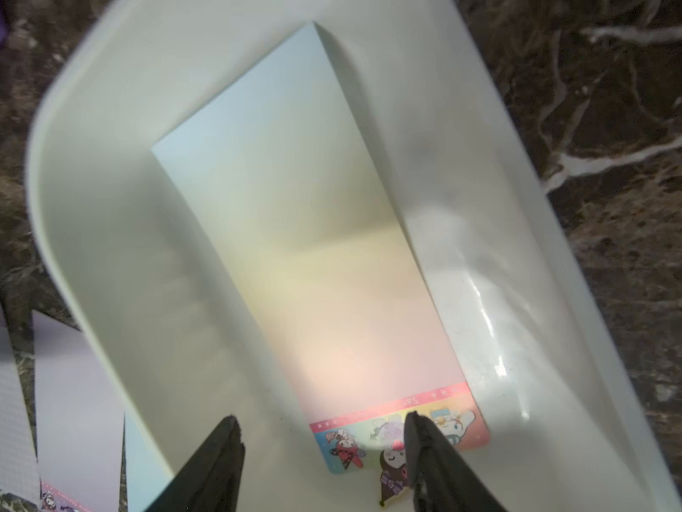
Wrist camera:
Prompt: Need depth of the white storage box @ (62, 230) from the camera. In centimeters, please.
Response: about 11.1 cm

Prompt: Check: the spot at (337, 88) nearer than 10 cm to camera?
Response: no

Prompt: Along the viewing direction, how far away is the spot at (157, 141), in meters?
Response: about 0.139 m

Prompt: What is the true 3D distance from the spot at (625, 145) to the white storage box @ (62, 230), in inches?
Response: about 9.2 in

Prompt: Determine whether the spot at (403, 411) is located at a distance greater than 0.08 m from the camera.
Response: yes

